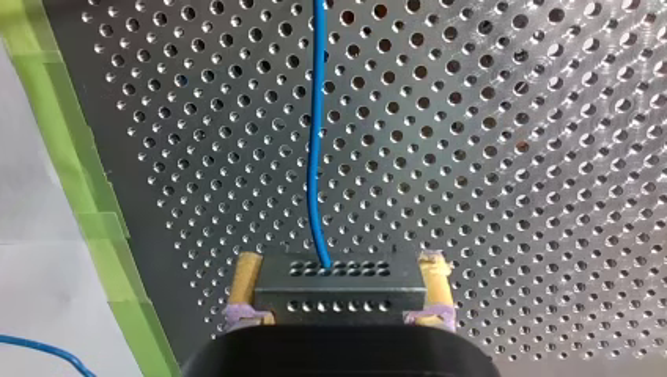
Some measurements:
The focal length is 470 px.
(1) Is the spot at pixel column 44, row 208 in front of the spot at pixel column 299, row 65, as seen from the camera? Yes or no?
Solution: no
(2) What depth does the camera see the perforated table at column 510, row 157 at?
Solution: 32.1 cm
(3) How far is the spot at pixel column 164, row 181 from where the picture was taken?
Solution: 36.5 cm
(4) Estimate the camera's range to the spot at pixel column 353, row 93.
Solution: 31.3 cm
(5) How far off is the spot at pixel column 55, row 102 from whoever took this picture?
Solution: 34.5 cm
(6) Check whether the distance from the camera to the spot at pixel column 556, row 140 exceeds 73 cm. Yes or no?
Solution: no
